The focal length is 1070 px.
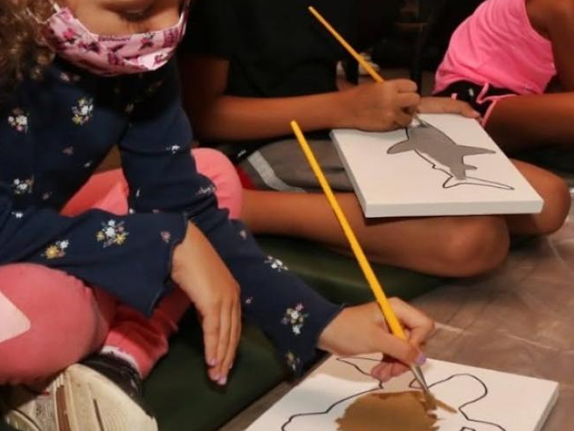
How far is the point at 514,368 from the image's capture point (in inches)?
47.1

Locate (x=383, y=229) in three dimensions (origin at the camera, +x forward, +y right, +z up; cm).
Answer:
(145, 13, -2)

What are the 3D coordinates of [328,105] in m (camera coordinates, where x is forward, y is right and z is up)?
(1.54, 0.06, 0.16)

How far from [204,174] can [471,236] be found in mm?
402

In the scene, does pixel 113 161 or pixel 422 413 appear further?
pixel 113 161

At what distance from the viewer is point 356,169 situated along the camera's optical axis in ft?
4.66

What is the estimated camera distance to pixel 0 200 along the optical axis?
0.90 m

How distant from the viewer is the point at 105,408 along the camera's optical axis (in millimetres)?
895

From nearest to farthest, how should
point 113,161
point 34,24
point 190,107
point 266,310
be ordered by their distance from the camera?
point 34,24 → point 266,310 → point 190,107 → point 113,161

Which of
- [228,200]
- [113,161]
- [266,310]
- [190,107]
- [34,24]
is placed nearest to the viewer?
[34,24]

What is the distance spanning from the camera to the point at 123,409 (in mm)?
883

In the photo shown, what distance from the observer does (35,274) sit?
35.1 inches

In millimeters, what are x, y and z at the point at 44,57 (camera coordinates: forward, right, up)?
(887, -203, 133)

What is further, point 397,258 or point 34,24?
point 397,258

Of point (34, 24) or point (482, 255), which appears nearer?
point (34, 24)

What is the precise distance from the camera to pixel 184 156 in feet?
3.56

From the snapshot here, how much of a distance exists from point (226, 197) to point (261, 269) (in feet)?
0.85

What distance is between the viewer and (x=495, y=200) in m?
1.37

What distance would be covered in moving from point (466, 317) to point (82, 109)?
0.60 meters

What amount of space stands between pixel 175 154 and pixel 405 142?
1.82ft

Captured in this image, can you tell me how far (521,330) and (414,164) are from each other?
0.29 meters

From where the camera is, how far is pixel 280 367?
113 centimetres

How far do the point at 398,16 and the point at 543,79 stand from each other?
58 centimetres
